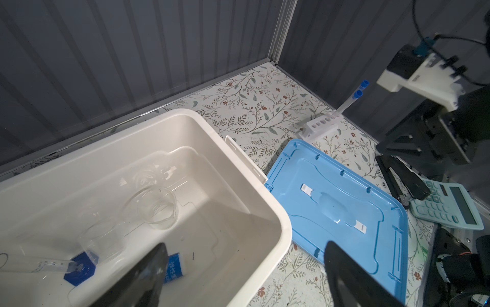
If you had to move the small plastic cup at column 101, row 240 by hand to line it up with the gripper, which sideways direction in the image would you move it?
right

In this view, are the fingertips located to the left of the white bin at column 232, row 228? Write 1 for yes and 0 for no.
0

